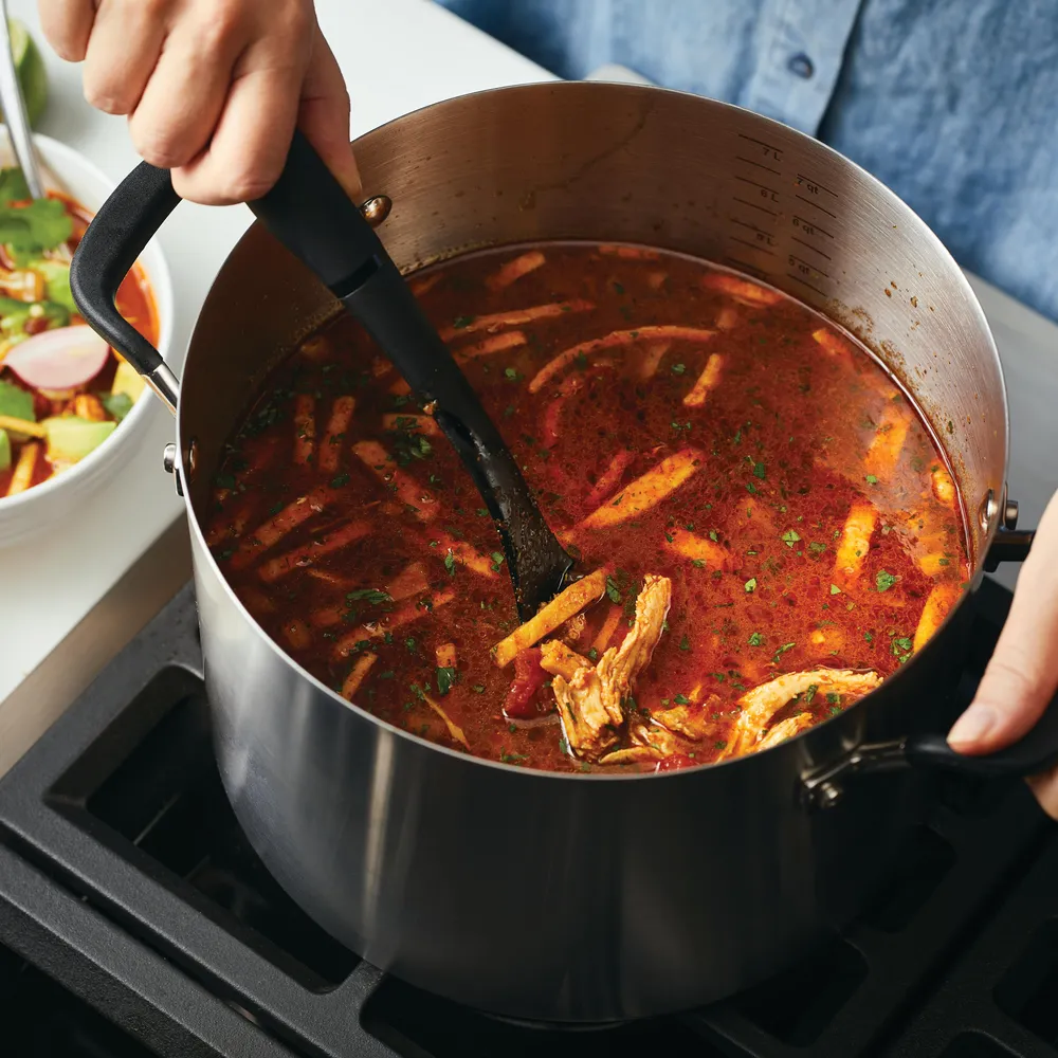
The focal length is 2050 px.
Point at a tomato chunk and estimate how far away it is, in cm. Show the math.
Position in the image: (526, 687)
Opposite edges: (520, 719), (532, 646)
Size in the image = sqrt((532 - 520)**2 + (719 - 646)**2) = 74 px
Actual size ~ 2.3 cm
Distance = focal length * actual size / size in the image = 2050 * 2.3 / 74 = 63.7 cm
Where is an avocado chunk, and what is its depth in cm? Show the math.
Position in the image: (74, 437)
Opposite edges: (48, 442), (115, 427)
Size in the image = sqrt((115 - 48)**2 + (442 - 427)**2) = 69 px
Actual size ~ 2.5 cm
Distance = focal length * actual size / size in the image = 2050 * 2.5 / 69 = 74.3 cm
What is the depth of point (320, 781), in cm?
56.4
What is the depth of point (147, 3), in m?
0.53
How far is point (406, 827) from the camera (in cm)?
55.3
